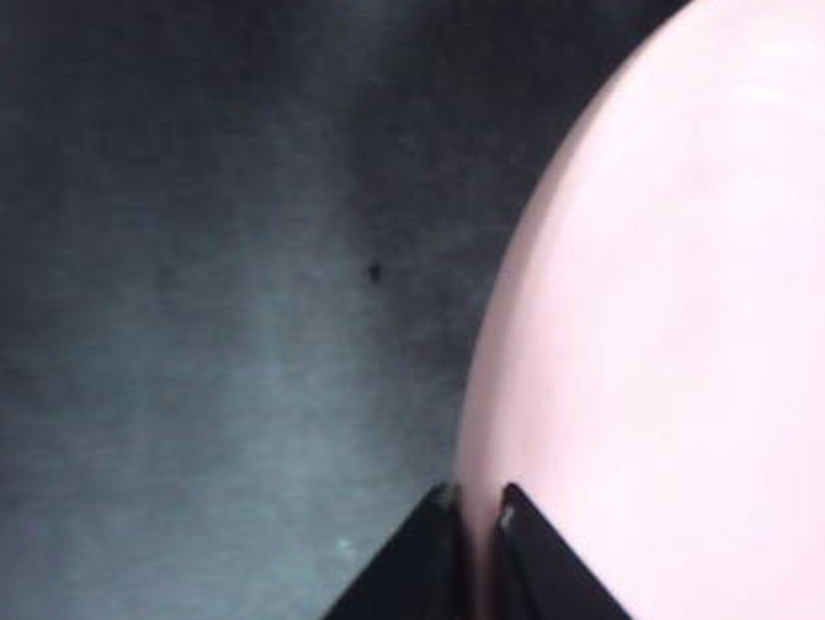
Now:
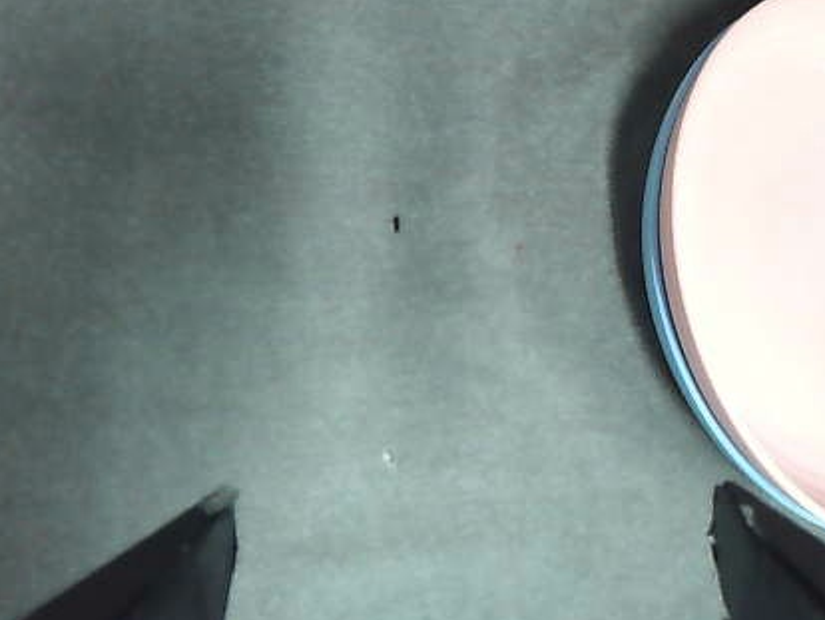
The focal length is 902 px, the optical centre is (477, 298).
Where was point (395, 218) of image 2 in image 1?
[374, 267]
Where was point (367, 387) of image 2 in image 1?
[328, 466]
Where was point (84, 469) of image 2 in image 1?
out of view
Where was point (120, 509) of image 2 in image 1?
[31, 611]
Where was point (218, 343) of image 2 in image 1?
[155, 417]
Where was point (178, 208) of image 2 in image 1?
[114, 256]
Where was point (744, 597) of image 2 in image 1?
on the gripper
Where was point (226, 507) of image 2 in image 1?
on the gripper
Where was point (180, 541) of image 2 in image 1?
on the gripper
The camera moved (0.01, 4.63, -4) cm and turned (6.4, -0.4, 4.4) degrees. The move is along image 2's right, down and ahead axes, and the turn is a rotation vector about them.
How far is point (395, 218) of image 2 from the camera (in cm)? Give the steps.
Match in image 1: (374, 267)
Lens distortion: small
Without the rotation = (374, 267) rotated by (-6.4, 0.4, -4.4) degrees = (382, 376)
Parallax in y = 376 - 218 = 158 px
Pixels from centre = 376 - 298 = 78 px
Depth = (focal length * move down - pixels from centre * move ahead) / parallax = (902 * 4.63 - 78 * (-4)) / 158 = (4176.26 - (-312)) / 158 = 4488.26 / 158 = 28.4 cm
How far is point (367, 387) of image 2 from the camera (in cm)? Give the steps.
Match in image 1: (328, 466)
Lens distortion: small
Without the rotation = (328, 466) rotated by (-6.4, 0.4, -4.4) degrees = (348, 584)
Parallax in y = 584 - 387 = 197 px
Pixels from centre = 584 - 298 = 286 px
Depth = (focal length * move down - pixels from centre * move ahead) / parallax = (902 * 4.63 - 286 * (-4)) / 197 = (4176.26 - (-1144)) / 197 = 5320.26 / 197 = 27.0 cm
